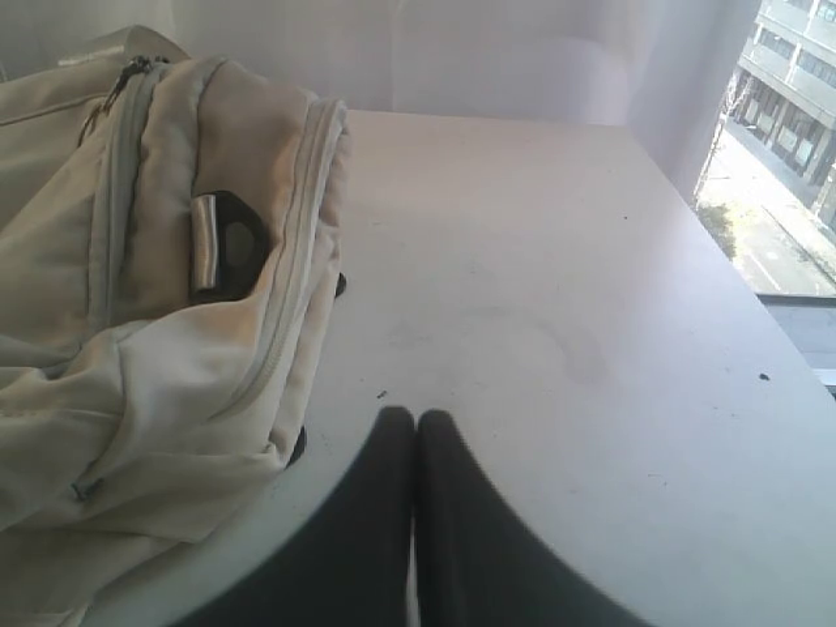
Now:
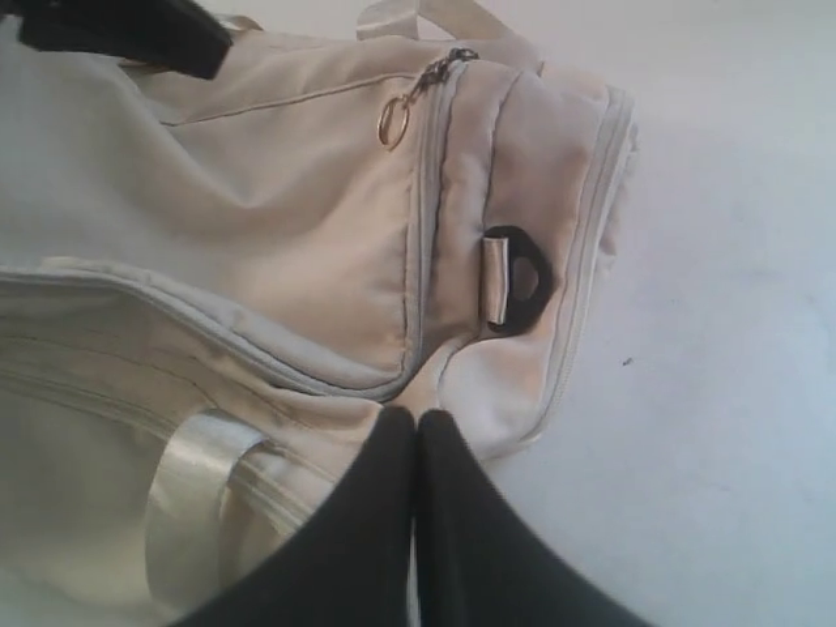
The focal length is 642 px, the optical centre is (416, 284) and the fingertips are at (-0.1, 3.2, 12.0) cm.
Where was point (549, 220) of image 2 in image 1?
[263, 188]
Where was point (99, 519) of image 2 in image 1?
out of view
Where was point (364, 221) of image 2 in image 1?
[45, 206]
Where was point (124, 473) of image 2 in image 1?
out of view
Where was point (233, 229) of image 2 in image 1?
out of view
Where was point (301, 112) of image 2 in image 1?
out of view
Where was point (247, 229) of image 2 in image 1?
out of view
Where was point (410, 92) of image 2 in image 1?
[110, 95]
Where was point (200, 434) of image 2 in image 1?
out of view
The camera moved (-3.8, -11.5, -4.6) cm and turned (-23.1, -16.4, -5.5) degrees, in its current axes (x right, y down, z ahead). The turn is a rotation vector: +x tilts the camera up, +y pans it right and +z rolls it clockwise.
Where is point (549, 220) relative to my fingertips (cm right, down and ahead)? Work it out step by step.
In image 1: (263, 188)
Lens distortion: small
With the camera's turn undone = (263, 188) rotated by (23.1, 16.4, 5.5) degrees = (468, -113)
Disparity in y = -113 - 220 = -333 px
Pixels from centre = -113 - 284 = -397 px
Depth = (focal length * move down - pixels from centre * move ahead) / disparity = (642 * (-11.5) - (-397) * (-4.6)) / (-333) = (-7383 - 1826.2) / (-333) = -9209.2 / (-333) = 27.7 cm
Right of the camera = (x - centre x) * depth / focal length = (549 - 416) * 27.7 / 642 = 5.7 cm
Down from the camera = (y - centre y) * depth / focal length = (220 - 284) * 27.7 / 642 = -2.8 cm
From the fingertips = (right, down, depth) - fingertips = (5.7, -2.8, 27.7) - (-0.1, 3.2, 12.0) = (5.8, -6.0, 15.7) cm
If I closed now, would that point be between the fingertips? no
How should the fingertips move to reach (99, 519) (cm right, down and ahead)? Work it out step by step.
In image 1: out of view, so can't triangulate
Depth by eye ≈ 28.8 cm
Right of the camera ≈ -14.0 cm
Down from the camera ≈ 10.4 cm
From the fingertips = (right, down, depth) - fingertips = (-14.0, 10.4, 28.8) - (-0.1, 3.2, 12.0) = (-13.9, 7.2, 16.8) cm
If I closed now, would that point be between the fingertips? no
